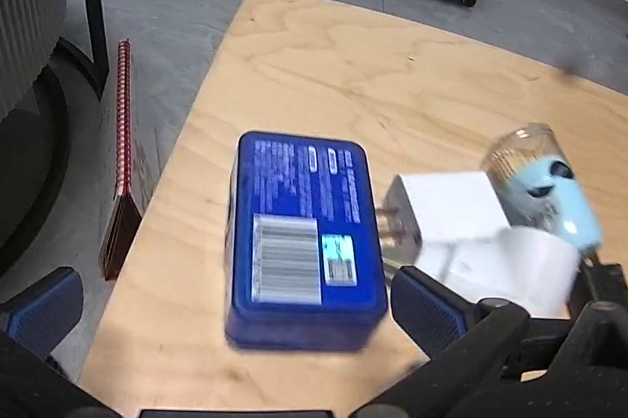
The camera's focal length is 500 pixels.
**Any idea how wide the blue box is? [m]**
0.06 m.

